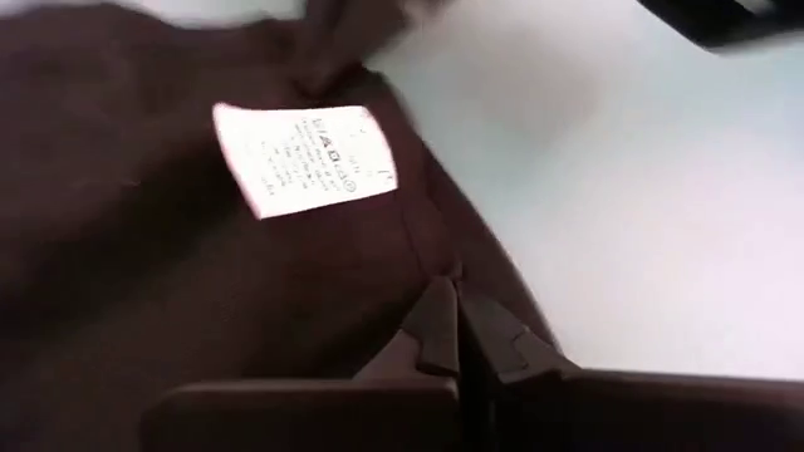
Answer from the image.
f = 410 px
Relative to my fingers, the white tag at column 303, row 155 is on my left.
